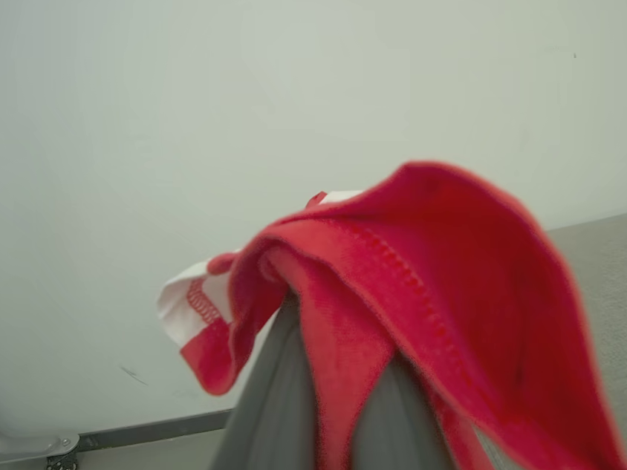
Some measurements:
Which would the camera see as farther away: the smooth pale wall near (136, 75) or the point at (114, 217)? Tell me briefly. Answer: It's the point at (114, 217).
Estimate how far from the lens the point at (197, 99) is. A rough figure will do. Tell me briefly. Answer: About 535 millimetres from the camera.
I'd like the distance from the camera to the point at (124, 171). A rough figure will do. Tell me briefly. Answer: 573 millimetres, roughly.
